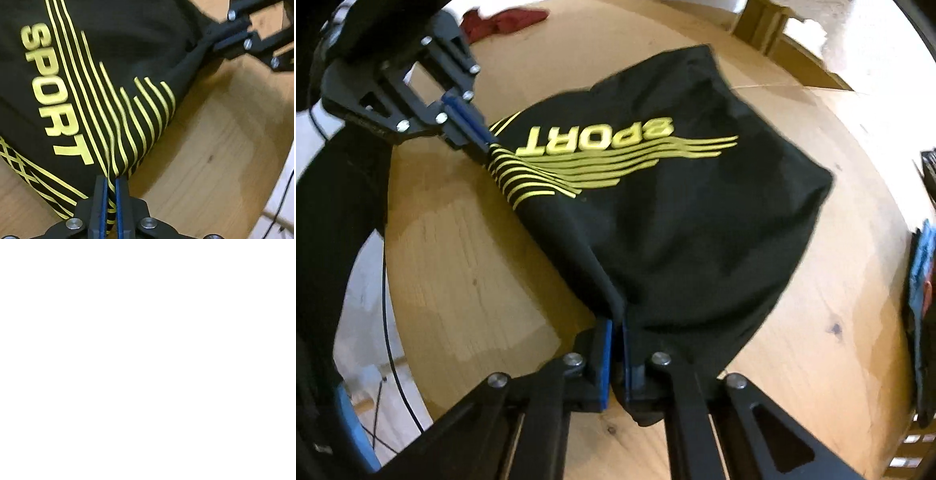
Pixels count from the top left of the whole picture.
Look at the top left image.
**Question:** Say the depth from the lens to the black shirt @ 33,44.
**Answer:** 148mm.

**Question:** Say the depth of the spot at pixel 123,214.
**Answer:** 85mm.

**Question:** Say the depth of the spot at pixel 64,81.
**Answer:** 152mm.

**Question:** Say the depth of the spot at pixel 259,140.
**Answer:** 217mm.

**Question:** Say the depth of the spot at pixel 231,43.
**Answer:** 167mm.

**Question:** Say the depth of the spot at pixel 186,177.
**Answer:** 176mm.

